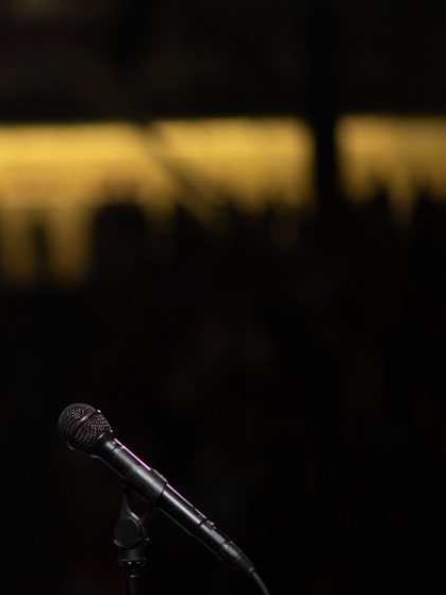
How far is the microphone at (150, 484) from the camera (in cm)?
403.8
